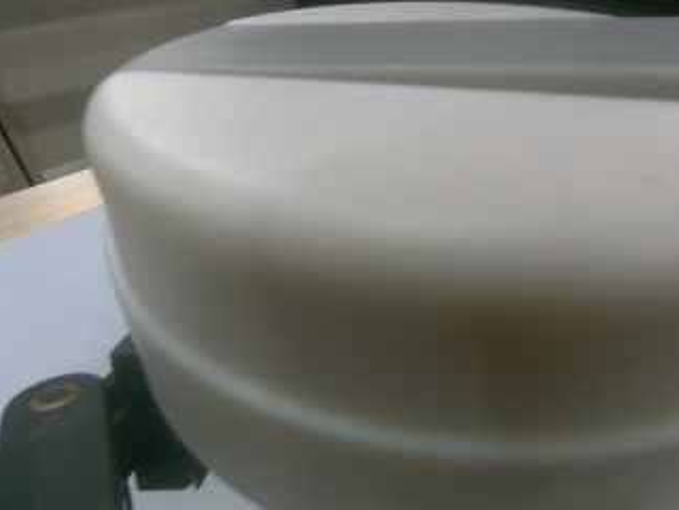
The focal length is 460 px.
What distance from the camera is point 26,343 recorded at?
19.5 centimetres

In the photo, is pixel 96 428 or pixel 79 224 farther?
pixel 79 224

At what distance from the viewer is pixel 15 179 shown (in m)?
1.25

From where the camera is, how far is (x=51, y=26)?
1.16 metres

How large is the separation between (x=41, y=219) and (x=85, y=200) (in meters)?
0.03

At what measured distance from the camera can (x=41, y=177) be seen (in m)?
1.28

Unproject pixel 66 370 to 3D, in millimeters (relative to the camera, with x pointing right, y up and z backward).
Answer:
(-103, -44, -183)

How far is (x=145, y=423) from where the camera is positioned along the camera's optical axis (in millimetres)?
74

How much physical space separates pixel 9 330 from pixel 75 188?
0.17 meters

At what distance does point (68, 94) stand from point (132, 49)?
20.4cm

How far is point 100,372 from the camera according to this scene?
0.18 metres

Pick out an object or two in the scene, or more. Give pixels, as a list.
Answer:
- jar (459, 264)

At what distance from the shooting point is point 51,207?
0.33 m

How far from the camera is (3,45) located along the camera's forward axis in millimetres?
1120

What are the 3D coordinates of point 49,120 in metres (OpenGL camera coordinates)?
(-0.742, 0.347, -1.245)
